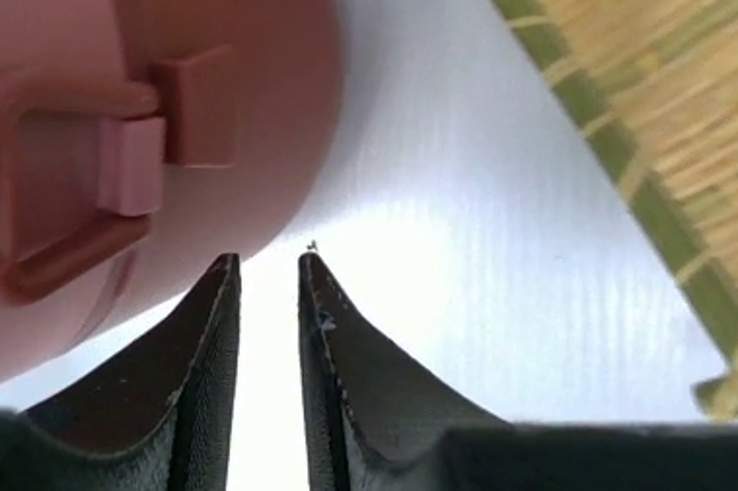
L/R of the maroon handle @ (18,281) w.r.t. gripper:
Left
